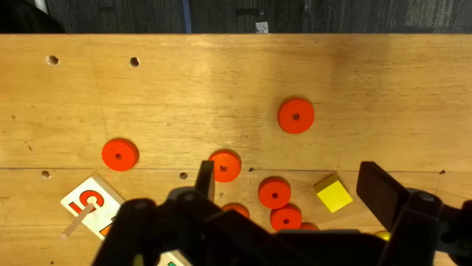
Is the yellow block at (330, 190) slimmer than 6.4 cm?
yes

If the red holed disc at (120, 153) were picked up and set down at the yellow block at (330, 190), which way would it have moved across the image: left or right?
right

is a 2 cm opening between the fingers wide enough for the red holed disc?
no

